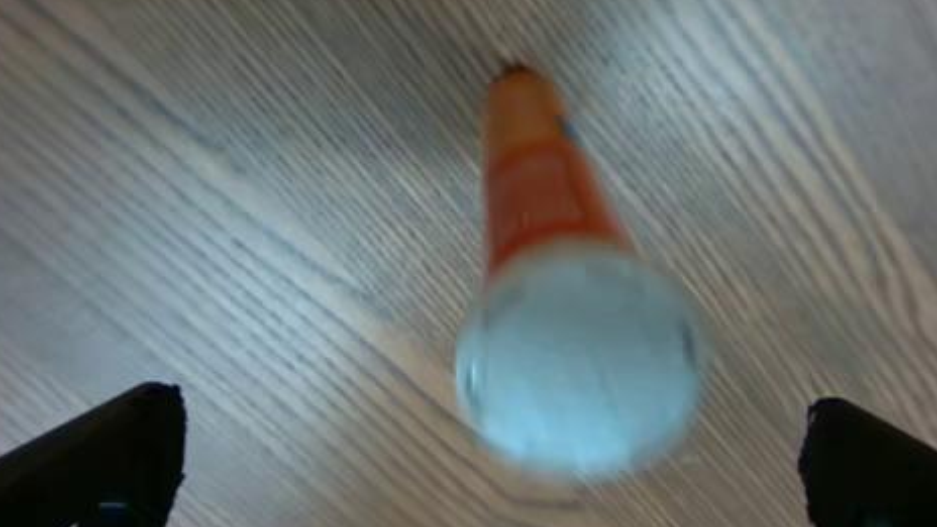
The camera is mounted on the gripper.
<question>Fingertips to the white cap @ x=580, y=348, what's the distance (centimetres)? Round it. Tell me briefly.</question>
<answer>From the fingertips, the distance to the white cap @ x=580, y=348 comes to 2 cm.</answer>
